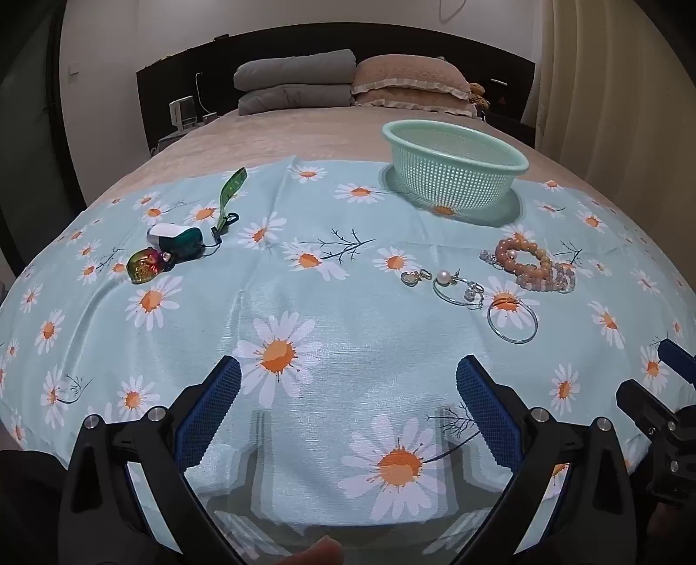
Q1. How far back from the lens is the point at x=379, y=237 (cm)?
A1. 25.5 cm

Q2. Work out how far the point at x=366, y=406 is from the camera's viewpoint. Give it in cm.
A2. 14.0 cm

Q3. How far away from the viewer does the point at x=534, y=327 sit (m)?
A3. 0.173 m

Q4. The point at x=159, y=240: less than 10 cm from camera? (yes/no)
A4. No

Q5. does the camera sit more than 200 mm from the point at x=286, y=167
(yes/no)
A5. Yes

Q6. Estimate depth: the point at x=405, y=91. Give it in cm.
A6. 114.1 cm

